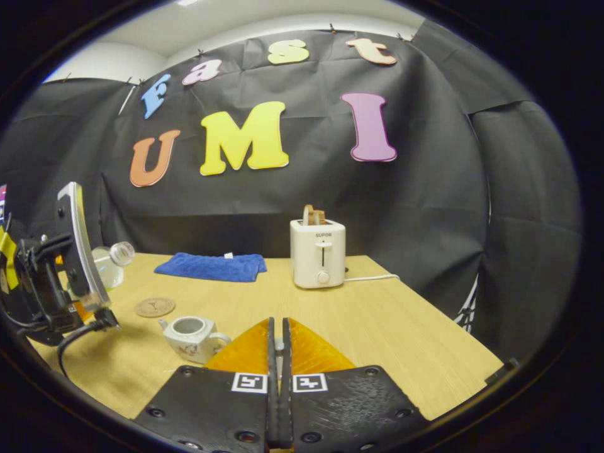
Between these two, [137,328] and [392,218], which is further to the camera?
[392,218]

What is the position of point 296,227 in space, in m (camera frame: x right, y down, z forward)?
(-0.013, 0.002, 0.519)

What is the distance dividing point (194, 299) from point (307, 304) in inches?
10.03

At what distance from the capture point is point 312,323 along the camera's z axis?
323 millimetres

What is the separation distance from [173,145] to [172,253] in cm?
59.6

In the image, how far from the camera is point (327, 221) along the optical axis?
2.000 ft

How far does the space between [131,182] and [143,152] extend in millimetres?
203

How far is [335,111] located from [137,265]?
3.326ft

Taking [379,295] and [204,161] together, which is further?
[204,161]

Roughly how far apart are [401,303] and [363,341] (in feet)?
0.540

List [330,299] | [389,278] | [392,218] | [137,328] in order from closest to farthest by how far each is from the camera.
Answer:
[137,328] → [330,299] → [389,278] → [392,218]

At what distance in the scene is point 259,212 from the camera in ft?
2.465

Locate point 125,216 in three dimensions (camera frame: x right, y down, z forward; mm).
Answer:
(-958, -98, 832)

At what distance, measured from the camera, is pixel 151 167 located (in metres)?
0.803

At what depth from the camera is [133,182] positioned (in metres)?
0.823

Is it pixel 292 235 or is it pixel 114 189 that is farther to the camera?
pixel 114 189

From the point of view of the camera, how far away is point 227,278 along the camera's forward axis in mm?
532

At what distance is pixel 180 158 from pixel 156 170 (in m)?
0.168

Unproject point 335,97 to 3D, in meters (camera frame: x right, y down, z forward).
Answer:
(0.149, -0.572, 0.658)

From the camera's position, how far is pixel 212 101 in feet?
2.453

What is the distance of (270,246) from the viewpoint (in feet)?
2.534

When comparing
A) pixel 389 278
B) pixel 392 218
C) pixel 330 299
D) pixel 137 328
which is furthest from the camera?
pixel 392 218

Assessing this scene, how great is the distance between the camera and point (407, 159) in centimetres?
64.2
